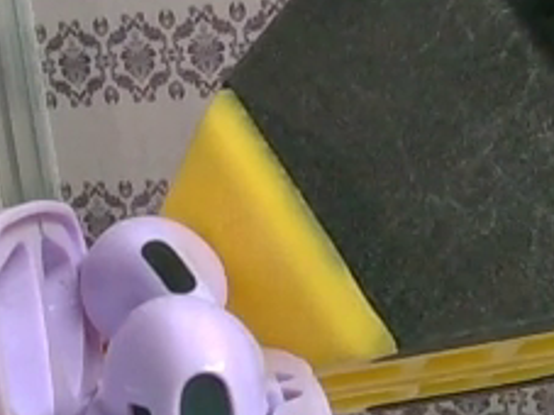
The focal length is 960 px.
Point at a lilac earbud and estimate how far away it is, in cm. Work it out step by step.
Location: (152, 257)
Opposite edges: (81, 291), (212, 251)
Size in pixels = √((212 − 81)² + (291 − 251)²) = 137 px
Actual size ≈ 1.2 cm
Depth = focal length × actual size / size in pixels = 960 × 1.2 / 137 = 8.4 cm
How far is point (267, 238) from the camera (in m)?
0.10
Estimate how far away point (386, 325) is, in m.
0.10
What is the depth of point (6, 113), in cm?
79.7
